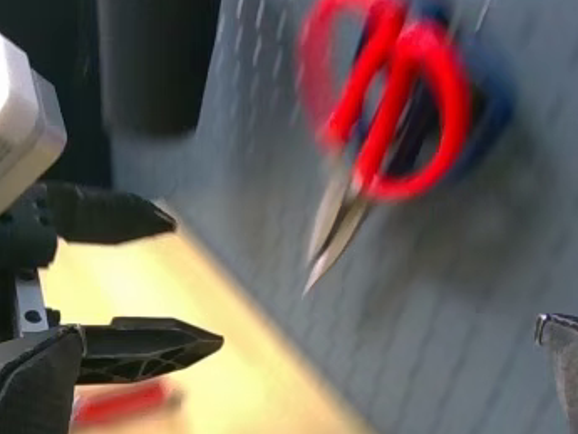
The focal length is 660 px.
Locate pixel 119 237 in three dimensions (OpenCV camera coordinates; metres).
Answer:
(-0.080, 0.010, 0.309)

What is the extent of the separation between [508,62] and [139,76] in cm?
21.6

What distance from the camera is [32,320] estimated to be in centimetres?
23.8

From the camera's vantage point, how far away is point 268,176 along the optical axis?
0.45 m

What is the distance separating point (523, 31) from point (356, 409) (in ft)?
0.84

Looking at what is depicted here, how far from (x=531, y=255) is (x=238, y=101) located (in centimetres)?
24.3

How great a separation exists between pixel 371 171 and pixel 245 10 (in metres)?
0.17

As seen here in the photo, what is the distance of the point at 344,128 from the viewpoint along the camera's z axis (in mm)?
301

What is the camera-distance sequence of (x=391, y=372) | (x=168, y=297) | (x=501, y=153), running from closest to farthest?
(x=501, y=153), (x=391, y=372), (x=168, y=297)

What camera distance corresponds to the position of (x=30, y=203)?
0.24 m

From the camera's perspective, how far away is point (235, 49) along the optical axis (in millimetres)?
443

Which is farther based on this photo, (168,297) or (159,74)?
(168,297)

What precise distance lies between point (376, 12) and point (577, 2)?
77mm

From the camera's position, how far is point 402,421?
381mm

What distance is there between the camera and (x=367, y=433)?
1.360 ft

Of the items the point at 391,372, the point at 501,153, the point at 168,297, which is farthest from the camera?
the point at 168,297

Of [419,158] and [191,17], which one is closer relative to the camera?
[419,158]

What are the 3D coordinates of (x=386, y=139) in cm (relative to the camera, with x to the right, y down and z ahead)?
(4.1, -3.2, 28.6)

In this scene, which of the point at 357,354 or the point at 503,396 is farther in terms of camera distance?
the point at 357,354

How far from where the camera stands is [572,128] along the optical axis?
25.6cm

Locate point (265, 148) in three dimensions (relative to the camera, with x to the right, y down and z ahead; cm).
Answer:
(-1.6, -4.5, 44.3)

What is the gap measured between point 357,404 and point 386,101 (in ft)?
0.72

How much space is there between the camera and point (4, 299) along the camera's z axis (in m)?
0.24
